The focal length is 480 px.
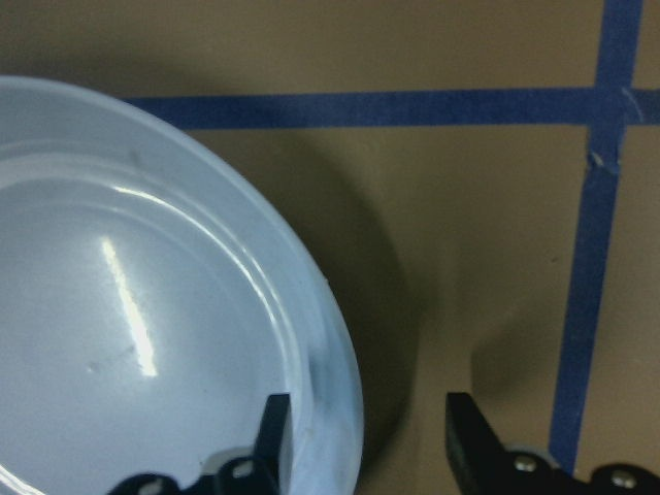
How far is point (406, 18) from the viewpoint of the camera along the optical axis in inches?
5.24

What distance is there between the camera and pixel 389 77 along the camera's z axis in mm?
138

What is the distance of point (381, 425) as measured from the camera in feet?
0.555

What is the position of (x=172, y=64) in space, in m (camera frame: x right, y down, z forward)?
(-0.049, -0.054, 0.144)

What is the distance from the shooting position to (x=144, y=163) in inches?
5.77

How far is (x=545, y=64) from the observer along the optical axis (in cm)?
13.2

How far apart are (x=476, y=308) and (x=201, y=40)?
0.118m

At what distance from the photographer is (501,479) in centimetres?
10.6

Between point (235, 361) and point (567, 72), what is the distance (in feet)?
0.452

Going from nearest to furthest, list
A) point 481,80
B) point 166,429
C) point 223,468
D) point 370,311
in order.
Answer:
point 223,468, point 481,80, point 370,311, point 166,429

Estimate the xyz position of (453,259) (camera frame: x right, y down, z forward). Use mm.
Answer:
(37, 5, 150)

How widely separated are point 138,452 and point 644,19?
219 mm

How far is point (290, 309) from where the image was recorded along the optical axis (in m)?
0.154

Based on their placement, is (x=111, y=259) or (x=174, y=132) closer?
(x=174, y=132)

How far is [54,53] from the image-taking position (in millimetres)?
147

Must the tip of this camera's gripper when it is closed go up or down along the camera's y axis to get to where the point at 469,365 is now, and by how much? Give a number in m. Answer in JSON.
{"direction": "up", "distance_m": 0.020}

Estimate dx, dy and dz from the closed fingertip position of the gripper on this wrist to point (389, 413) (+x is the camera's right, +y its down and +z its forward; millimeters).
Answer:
(8, -1, 8)

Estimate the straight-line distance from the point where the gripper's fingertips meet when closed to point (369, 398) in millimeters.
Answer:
9

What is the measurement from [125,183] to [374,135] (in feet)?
0.264

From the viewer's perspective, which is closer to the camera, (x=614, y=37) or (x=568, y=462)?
(x=614, y=37)

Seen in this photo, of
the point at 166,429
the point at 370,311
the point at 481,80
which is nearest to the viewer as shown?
the point at 481,80

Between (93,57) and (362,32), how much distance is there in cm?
8.3

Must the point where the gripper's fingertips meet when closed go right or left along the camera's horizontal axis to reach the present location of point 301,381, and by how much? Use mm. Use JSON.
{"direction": "left", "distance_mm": 23}

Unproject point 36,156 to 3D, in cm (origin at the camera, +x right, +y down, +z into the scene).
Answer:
(-9.5, -2.8, 15.0)

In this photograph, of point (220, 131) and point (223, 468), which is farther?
point (220, 131)

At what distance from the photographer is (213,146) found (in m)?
0.149

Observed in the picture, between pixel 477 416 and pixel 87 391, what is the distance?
5.53 inches
